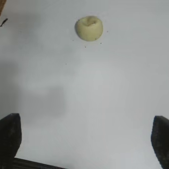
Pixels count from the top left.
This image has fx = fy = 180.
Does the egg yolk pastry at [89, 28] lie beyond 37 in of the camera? No.
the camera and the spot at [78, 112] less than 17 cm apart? No.
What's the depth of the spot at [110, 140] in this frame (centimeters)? 35.4
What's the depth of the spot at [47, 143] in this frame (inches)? 13.8
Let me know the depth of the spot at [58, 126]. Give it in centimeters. 36.1
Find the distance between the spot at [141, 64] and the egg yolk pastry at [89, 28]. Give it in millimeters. 145
